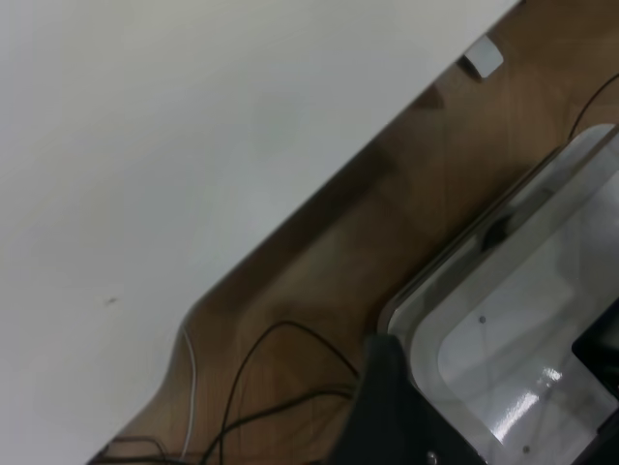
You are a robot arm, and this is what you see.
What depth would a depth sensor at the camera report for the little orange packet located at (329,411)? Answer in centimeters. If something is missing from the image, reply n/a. n/a
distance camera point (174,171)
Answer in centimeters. Around 27.0 cm.
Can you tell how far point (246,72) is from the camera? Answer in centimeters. Approximately 28.2 cm.
